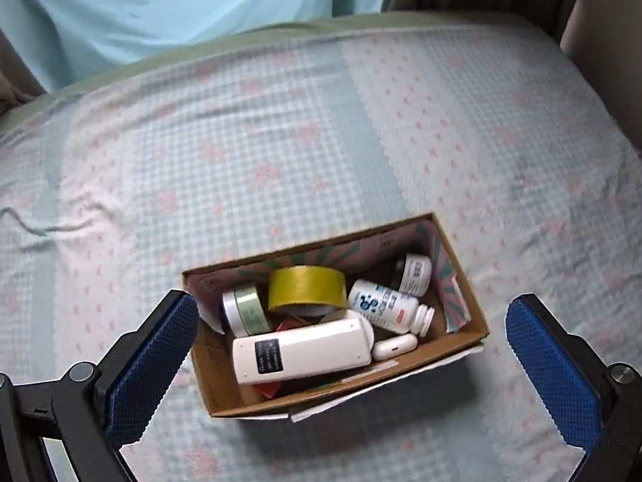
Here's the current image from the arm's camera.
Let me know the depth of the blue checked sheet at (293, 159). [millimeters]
596mm
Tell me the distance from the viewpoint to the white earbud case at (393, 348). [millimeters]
416mm
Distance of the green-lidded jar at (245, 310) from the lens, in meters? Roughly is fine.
0.41m
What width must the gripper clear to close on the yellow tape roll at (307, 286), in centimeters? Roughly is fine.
5cm
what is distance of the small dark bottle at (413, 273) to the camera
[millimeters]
454mm
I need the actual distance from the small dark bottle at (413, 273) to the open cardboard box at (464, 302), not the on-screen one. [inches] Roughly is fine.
3in
